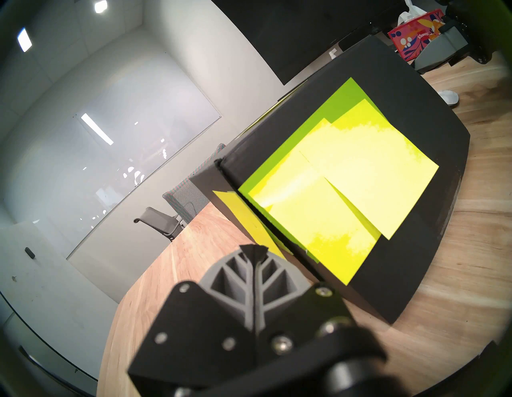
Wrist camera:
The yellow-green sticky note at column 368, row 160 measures 0.075 m across.
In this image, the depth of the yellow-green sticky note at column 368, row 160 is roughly 0.121 m.
